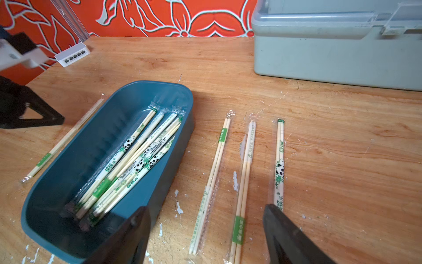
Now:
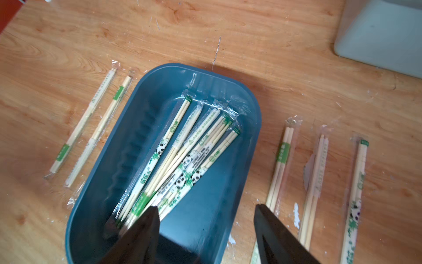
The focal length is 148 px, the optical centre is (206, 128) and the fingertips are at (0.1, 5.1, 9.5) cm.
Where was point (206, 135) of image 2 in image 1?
[165, 130]
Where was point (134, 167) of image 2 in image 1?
[101, 160]
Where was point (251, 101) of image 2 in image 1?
[189, 95]
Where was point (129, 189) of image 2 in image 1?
[94, 177]
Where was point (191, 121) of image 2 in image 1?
[154, 123]
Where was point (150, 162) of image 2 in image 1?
[116, 154]
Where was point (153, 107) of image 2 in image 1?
[126, 116]
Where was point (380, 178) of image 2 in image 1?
[297, 144]
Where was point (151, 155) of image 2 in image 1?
[118, 149]
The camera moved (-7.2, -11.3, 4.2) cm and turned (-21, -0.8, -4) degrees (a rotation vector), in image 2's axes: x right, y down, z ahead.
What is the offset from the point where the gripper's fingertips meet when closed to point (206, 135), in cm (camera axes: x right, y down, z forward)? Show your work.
Match in image 1: (165, 130)
Lens distortion: small
Corrected for the turn = (165, 130) rotated by (21, 0.8, 4) degrees = (166, 71)
Shift in y = 71 − 135 = -64 px
Pixels from centre = 71 − 128 = -57 px
Depth = (focal length × move down − pixels from centre × move ahead) / shift = (148 × (-11.3) − (-57) × 4.2) / (-64) = (-1672.4 − (-239.4)) / (-64) = -1433 / (-64) = 22.4 cm
Right of the camera ≈ 0.0 cm
Down from the camera ≈ 0.9 cm
Offset = (right, down, depth) − fingertips = (0.0, 0.9, 22.4) − (0.1, 5.1, 9.5) = (-0.1, -4.2, 12.9) cm
Is that point where the fingertips would close? no
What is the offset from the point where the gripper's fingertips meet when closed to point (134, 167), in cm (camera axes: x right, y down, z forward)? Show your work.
Match in image 1: (101, 160)
Lens distortion: small
Corrected for the turn = (101, 160) rotated by (21, 0.8, 4) degrees = (104, 98)
Shift in y = 98 − 167 = -69 px
Pixels from centre = 98 − 128 = -30 px
Depth = (focal length × move down − pixels from centre × move ahead) / shift = (148 × (-11.3) − (-30) × 4.2) / (-69) = (-1672.4 − (-126)) / (-69) = -1546.4 / (-69) = 22.4 cm
Right of the camera ≈ -11.0 cm
Down from the camera ≈ 5.4 cm
Offset = (right, down, depth) − fingertips = (-11.0, 5.4, 22.4) − (0.1, 5.1, 9.5) = (-11.1, 0.3, 12.9) cm
Is that point where the fingertips would close? no
